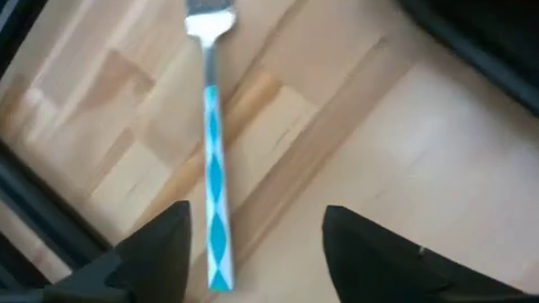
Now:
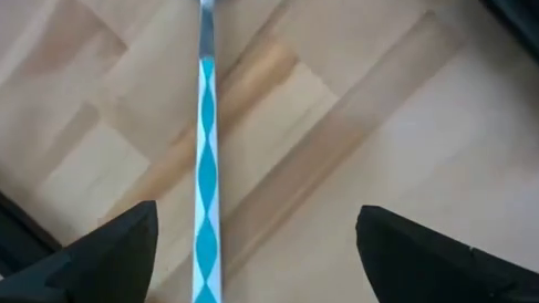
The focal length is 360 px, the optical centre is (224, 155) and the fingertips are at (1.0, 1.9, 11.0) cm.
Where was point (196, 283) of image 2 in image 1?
[211, 268]
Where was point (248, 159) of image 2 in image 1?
[249, 164]
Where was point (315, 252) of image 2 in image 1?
[311, 241]
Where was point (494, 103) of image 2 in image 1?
[450, 105]
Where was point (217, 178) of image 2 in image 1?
[224, 181]
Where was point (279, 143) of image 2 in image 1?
[273, 149]
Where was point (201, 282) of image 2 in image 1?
[215, 267]
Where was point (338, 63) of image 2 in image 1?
[315, 82]
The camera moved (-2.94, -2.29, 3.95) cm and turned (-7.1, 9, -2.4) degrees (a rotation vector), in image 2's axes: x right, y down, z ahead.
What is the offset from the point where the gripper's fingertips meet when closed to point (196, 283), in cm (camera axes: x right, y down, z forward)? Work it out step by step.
In image 1: (211, 268)
Lens distortion: small
Without the rotation = (211, 268) rotated by (7.1, -9, 2.4) degrees = (151, 220)
Parallax in y = 220 - 283 = -63 px
Pixels from centre = 220 - 155 = 65 px
Depth = (focal length * move down - pixels from centre * move ahead) / parallax = (360 * (-2.29) - 65 * 3.95) / (-63) = (-824.4 - 256.75) / (-63) = -1081.15 / (-63) = 17.2 cm
Right of the camera = (x - centre x) * depth / focal length = (196 - 224) * 17.2 / 360 = -1.3 cm
Down from the camera = (y - centre y) * depth / focal length = (283 - 155) * 17.2 / 360 = 6.1 cm
Offset = (right, down, depth) - fingertips = (-1.3, 6.1, 17.2) - (1.0, 1.9, 11.0) = (-2.3, 4.2, 6.2) cm
Would the fingertips close on that exact spot? no
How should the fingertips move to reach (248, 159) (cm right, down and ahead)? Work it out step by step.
In image 1: (249, 164)
Lens distortion: small
Without the rotation = (249, 164) rotated by (7.1, -9, 2.4) degrees = (193, 119)
Parallax in x = 193 - 248 = -55 px
Pixels from centre = 193 - 224 = -31 px
Depth = (focal length * move right - pixels from centre * move ahead) / parallax = (360 * (-2.94) - (-31) * 3.95) / (-55) = (-1058.4 - (-122.45)) / (-55) = -935.95 / (-55) = 17.0 cm
Right of the camera = (x - centre x) * depth / focal length = (248 - 224) * 17.0 / 360 = 1.1 cm
Down from the camera = (y - centre y) * depth / focal length = (159 - 155) * 17.0 / 360 = 0.2 cm
Offset = (right, down, depth) - fingertips = (1.1, 0.2, 17.0) - (1.0, 1.9, 11.0) = (0.1, -1.7, 6.0) cm
Would the fingertips close on that exact spot? no
